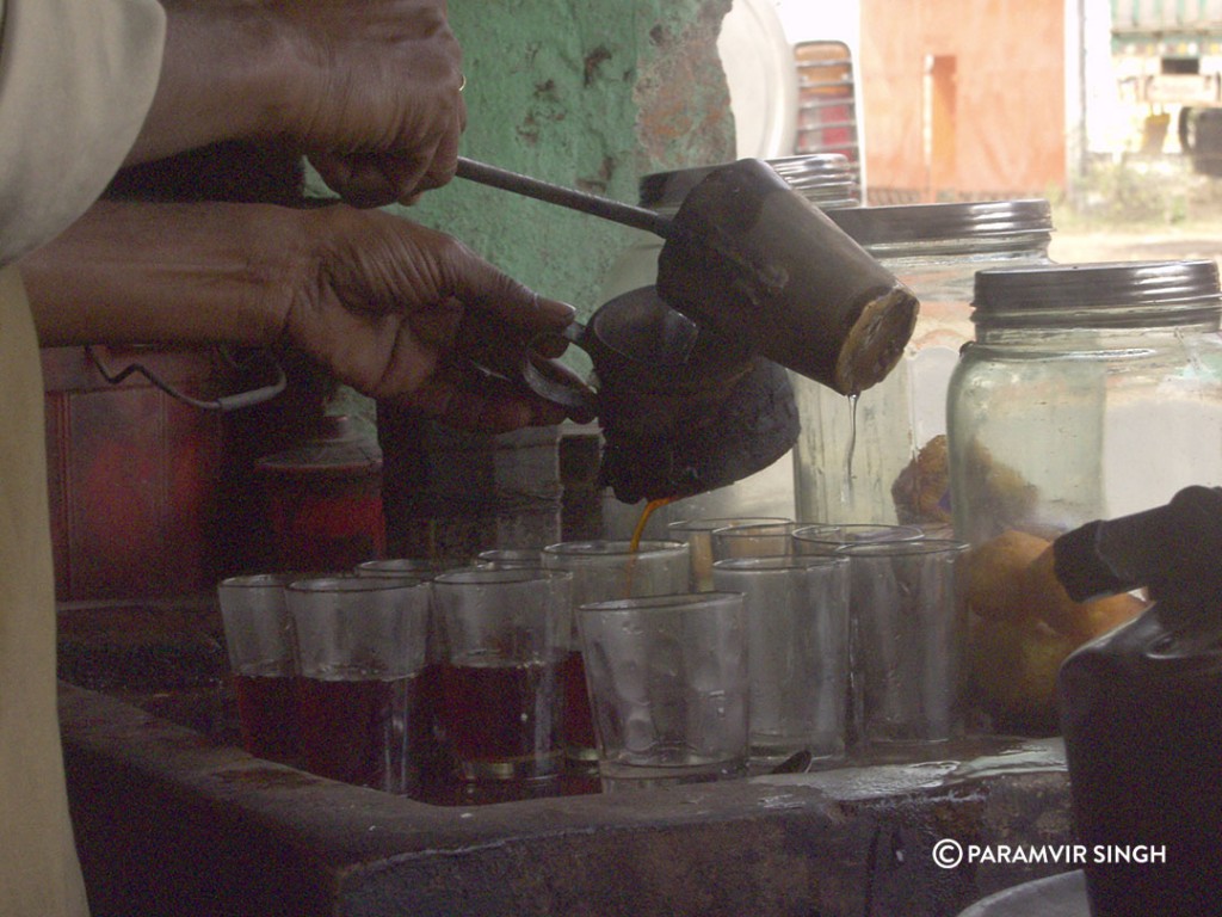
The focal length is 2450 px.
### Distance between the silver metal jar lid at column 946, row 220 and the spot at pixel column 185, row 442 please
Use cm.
Best guess: 63.9 cm.

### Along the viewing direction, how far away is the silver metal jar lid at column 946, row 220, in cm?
It's roughly 134.7 cm from the lens.

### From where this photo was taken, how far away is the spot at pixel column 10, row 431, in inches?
I'd say 38.9 in.

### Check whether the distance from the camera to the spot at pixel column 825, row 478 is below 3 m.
yes

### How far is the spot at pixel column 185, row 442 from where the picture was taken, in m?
It's roughly 1.743 m from the lens.

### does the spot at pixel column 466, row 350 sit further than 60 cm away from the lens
yes

